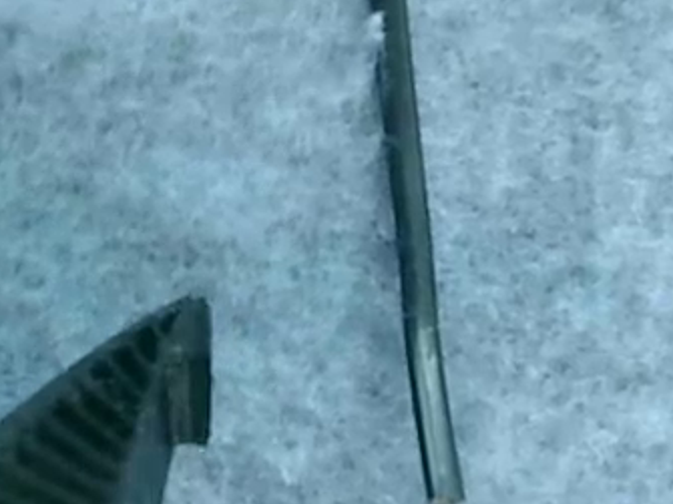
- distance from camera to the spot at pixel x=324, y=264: 5.2 in
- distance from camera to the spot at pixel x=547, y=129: 5.3 in
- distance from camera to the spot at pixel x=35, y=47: 4.9 in
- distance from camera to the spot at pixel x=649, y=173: 5.4 in
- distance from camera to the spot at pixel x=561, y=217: 5.4 in
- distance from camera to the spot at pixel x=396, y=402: 5.3 in
